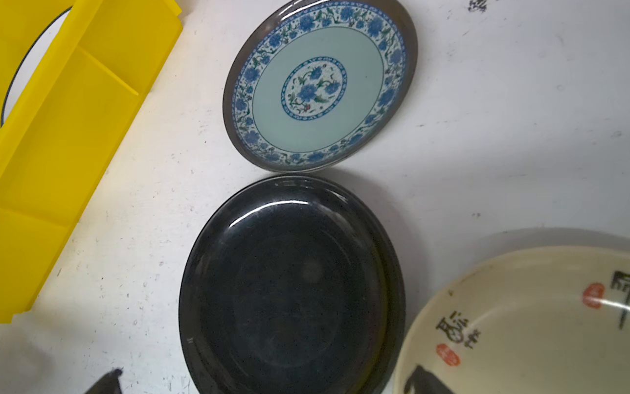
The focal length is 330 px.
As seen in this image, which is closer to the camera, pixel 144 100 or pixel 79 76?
pixel 79 76

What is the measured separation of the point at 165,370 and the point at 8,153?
0.208 m

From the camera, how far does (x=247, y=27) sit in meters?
0.320

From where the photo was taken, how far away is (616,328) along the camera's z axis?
168 mm

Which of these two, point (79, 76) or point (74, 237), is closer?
point (79, 76)

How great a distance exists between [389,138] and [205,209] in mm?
152

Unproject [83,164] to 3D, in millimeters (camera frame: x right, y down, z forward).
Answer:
(-230, -31, 298)

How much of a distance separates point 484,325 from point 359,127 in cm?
13.2

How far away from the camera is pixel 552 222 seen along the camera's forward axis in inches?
7.46

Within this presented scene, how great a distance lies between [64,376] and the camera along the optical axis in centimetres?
25.9

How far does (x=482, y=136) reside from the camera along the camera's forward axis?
0.215m

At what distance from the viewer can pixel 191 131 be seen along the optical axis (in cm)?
30.0

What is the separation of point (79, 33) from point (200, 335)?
25.3 centimetres

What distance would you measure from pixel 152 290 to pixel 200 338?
7.2 cm

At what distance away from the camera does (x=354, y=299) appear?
19.9cm

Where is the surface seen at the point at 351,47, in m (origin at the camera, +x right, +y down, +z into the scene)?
(0.026, -0.109, 0.264)

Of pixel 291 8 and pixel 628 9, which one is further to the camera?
pixel 291 8

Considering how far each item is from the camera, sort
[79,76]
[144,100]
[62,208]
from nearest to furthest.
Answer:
[79,76] → [62,208] → [144,100]

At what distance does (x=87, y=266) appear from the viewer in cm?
29.0

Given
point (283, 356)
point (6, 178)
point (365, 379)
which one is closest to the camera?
point (365, 379)

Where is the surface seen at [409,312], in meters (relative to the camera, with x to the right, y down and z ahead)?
(0.052, 0.062, 0.197)

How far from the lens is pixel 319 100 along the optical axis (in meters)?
0.259

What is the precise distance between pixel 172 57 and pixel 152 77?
0.030 meters
